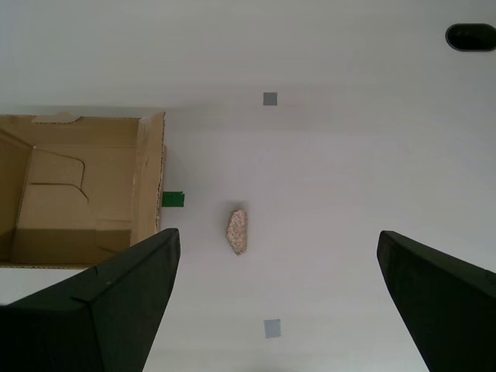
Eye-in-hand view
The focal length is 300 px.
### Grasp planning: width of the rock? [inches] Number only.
1.2

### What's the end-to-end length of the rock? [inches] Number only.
2.7

